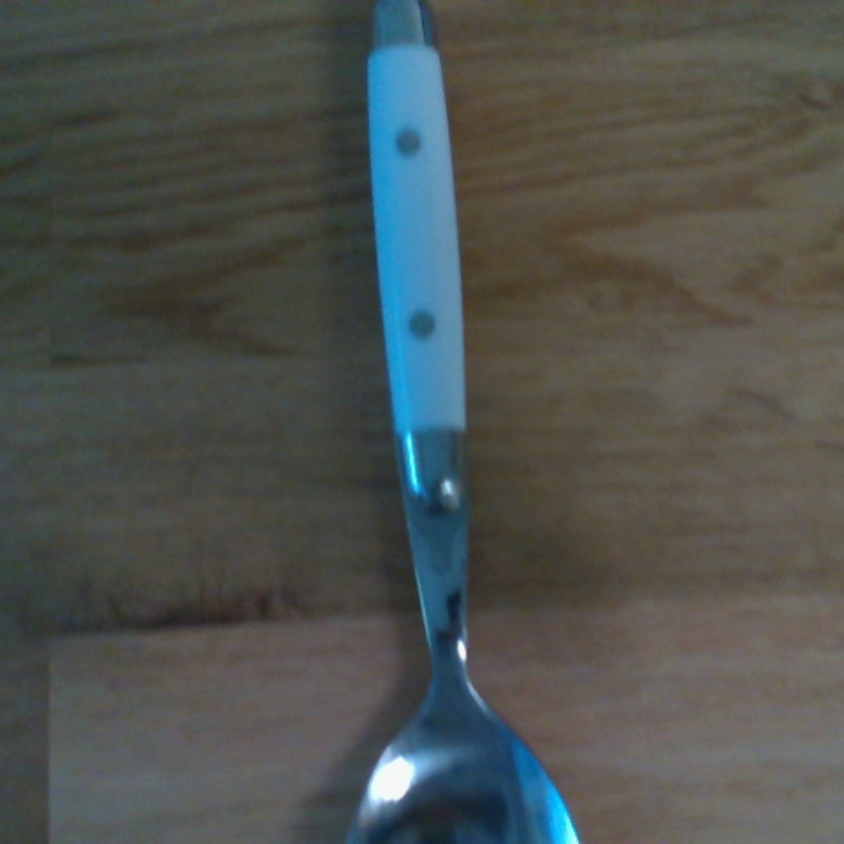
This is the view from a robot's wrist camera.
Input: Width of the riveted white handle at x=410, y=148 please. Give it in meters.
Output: 0.015 m
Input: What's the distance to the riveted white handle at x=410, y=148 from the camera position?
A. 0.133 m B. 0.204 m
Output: B
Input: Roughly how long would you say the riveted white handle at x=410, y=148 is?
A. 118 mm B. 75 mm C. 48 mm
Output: B
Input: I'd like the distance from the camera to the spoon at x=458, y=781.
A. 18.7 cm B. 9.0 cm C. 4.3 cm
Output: A
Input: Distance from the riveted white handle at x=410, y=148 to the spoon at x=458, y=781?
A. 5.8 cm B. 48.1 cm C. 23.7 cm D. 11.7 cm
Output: D
